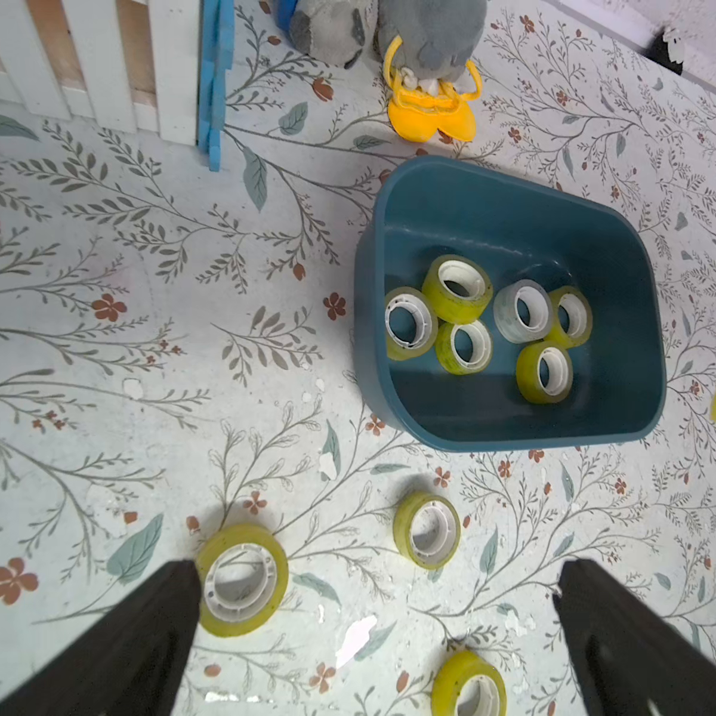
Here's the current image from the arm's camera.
Operator: Relative to where the hand is now, is the dark teal storage box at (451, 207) left or right?
(A) right (B) left
Robot: (A) right
Operator: What planar nudge makes the fingers point straight at the crib?
(A) 13.7 cm left / 11.9 cm up (B) 13.7 cm right / 11.9 cm up (C) 13.7 cm left / 11.9 cm down (D) 13.7 cm right / 11.9 cm down
Robot: (A) 13.7 cm left / 11.9 cm up
Operator: how much further does the gripper need to advance to be level with the crib
(A) 16.7 cm (B) 25.8 cm
Robot: (A) 16.7 cm
